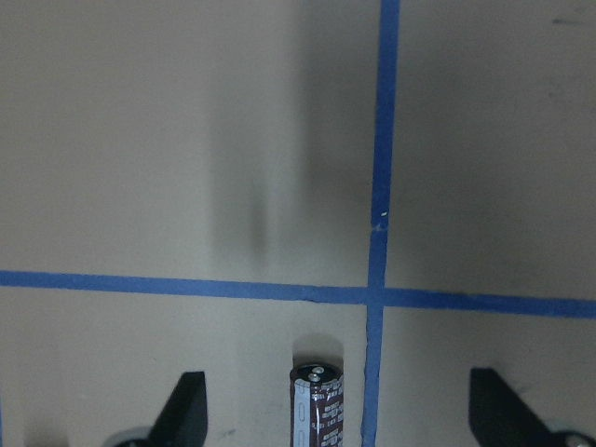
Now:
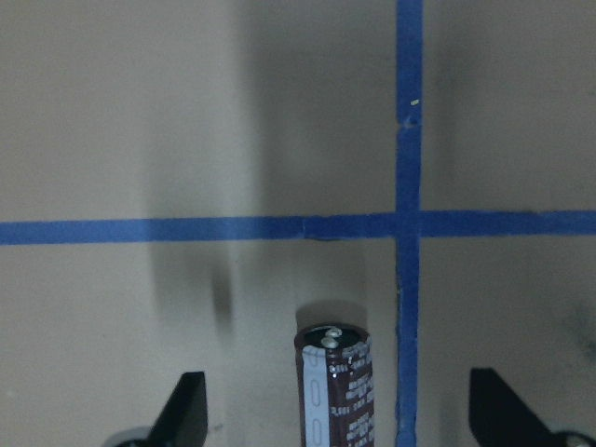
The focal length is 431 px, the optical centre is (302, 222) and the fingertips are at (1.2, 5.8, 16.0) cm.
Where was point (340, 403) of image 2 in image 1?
[318, 421]
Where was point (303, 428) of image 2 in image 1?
[292, 437]
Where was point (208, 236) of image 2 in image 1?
[235, 294]
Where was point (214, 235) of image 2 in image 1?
[239, 294]
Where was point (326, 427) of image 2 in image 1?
[307, 437]
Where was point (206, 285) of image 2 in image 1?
[231, 329]
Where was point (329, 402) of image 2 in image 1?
[310, 419]
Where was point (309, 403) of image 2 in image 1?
[297, 419]
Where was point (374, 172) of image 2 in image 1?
[354, 259]
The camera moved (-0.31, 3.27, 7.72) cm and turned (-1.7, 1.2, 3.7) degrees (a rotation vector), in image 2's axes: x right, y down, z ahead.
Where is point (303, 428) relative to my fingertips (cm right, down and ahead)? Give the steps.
Match in image 1: (292, 437)
Lens distortion: small
With the camera's turn undone = (292, 437) rotated by (1.7, -1.2, -3.7) degrees = (296, 422)
Parallax in x = 296 - 303 = -7 px, too small to triangulate
Depth by eye: about 17.1 cm
Right of the camera = (x - centre x) * depth / focal length = (303 - 302) * 17.1 / 431 = 0.0 cm
Down from the camera = (y - centre y) * depth / focal length = (428 - 222) * 17.1 / 431 = 8.2 cm
From the fingertips = (right, down, depth) - fingertips = (0.0, 8.2, 17.1) - (1.2, 5.8, 16.0) = (-1.2, 2.4, 1.1) cm
Between the fingers? no
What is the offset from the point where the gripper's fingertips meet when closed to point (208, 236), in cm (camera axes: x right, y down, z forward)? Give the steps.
Match in image 1: (235, 294)
Lens distortion: small
With the camera's turn undone = (235, 294) rotated by (1.7, -1.2, -3.7) degrees = (230, 286)
Parallax in y = 286 - 236 = 50 px
Pixels from centre = 286 - 222 = 64 px
Depth = (focal length * move down - pixels from centre * move ahead) / parallax = (431 * 3.27 - 64 * 7.72) / 50 = (1409.37 - 494.08) / 50 = 915.29 / 50 = 18.3 cm
Right of the camera = (x - centre x) * depth / focal length = (208 - 302) * 18.3 / 431 = -4.0 cm
Down from the camera = (y - centre y) * depth / focal length = (236 - 222) * 18.3 / 431 = 0.6 cm
From the fingertips = (right, down, depth) - fingertips = (-4.0, 0.6, 18.3) - (1.2, 5.8, 16.0) = (-5.2, -5.2, 2.3) cm
Between the fingers? no
